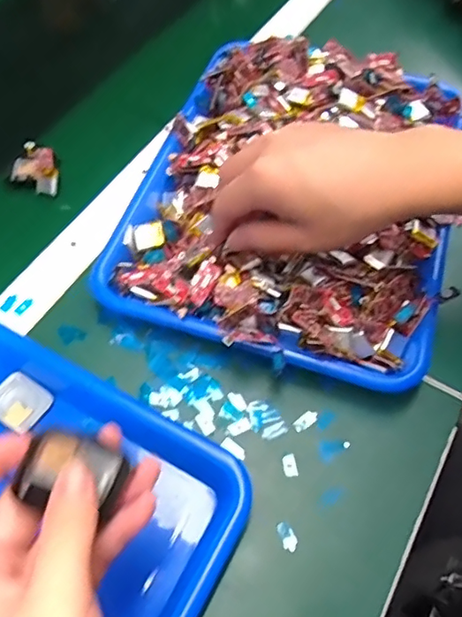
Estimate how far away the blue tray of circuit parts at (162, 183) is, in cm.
44.1
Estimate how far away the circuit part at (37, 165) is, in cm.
48.4
